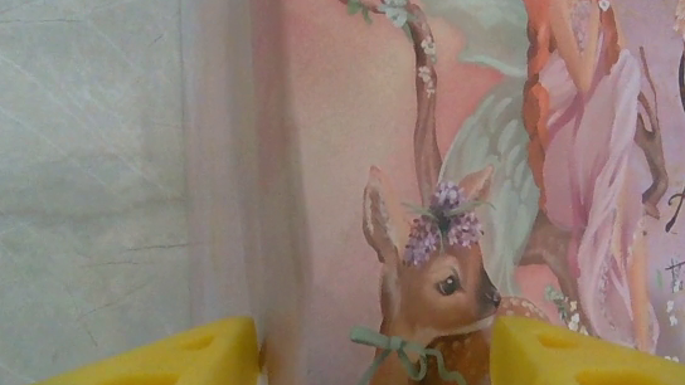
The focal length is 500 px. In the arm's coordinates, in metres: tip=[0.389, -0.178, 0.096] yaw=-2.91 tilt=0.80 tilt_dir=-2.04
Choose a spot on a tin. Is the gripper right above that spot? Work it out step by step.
Tin: at (353, 105)
Where the gripper would land: (374, 343)
Offset right in the image ≈ -0.011 m
Offset up in the image ≈ 0.043 m
Image right, in the arm's axes = (cos(yaw), sin(yaw)) = (cos(-2.91), sin(-2.91)) = (-0.973, -0.230)
Image up, in the arm's axes = (-sin(yaw), cos(yaw)) = (0.230, -0.973)
Move = offset right × image right + offset up × image up = -0.011 × (-0.973, -0.230) + 0.043 × (0.230, -0.973) = (0.021, -0.039) m
Target = tip + move = (0.389, -0.178) + (0.021, -0.039) = (0.410, -0.217) m
Length of the move = √(0.021² + (-0.039)²) = 0.044 m
Lined up (within 0.02 m)? 0.044 ≥ 0.02, so no
